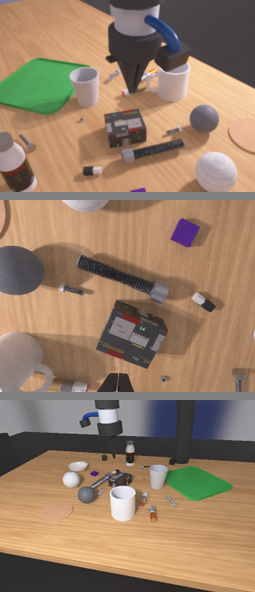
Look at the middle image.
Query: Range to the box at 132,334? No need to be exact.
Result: 21 cm.
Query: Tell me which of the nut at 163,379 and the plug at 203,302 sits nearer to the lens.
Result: The plug.
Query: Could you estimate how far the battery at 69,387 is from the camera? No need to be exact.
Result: 27 cm.
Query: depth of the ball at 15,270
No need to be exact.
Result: 17 cm.
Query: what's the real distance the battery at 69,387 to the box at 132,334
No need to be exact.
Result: 15 cm.
